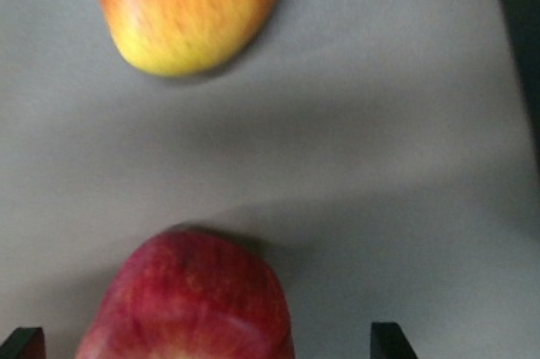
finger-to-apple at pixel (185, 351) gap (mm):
14
